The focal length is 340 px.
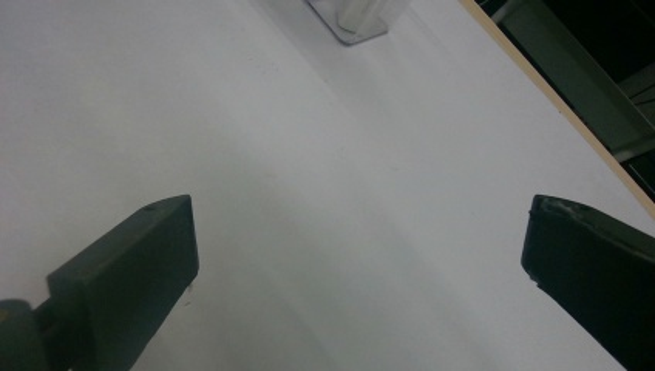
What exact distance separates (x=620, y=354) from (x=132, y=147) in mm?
163

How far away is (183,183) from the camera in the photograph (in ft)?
0.461

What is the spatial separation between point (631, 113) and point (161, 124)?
171.3 cm

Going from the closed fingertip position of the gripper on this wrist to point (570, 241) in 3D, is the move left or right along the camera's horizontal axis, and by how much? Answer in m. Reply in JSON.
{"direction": "right", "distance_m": 0.045}

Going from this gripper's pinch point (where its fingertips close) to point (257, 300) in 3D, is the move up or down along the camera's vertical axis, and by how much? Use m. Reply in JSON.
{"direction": "down", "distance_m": 0.040}

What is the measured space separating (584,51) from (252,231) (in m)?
1.657

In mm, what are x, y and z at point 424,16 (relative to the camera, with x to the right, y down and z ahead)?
(86, -148, 294)

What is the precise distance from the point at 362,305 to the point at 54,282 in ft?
0.401

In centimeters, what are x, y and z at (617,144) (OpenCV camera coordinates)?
(118.9, -16.5, 136.4)

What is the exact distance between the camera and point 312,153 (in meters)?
0.177

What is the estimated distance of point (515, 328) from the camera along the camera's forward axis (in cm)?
18.6

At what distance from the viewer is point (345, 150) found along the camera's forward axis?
7.37 inches

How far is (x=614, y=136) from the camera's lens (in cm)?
136.2

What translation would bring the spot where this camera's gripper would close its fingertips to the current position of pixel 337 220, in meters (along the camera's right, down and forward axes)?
(-0.003, 0.011, 0.053)

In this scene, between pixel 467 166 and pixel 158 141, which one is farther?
pixel 467 166

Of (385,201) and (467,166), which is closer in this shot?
(385,201)

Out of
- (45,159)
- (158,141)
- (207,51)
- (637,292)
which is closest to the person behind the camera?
(637,292)

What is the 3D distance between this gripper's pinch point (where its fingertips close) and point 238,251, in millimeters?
56

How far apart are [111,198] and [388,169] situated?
0.450ft

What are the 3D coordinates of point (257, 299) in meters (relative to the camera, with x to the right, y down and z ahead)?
(-0.028, 0.046, 0.134)

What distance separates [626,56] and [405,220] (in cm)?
182.1

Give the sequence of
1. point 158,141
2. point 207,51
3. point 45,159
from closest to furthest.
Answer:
point 45,159 < point 158,141 < point 207,51

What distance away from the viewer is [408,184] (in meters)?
0.198

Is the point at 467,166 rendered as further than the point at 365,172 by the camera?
Yes

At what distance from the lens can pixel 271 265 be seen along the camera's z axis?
0.466ft

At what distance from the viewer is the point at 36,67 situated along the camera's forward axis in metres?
0.135

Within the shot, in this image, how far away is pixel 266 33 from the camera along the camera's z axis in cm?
20.0
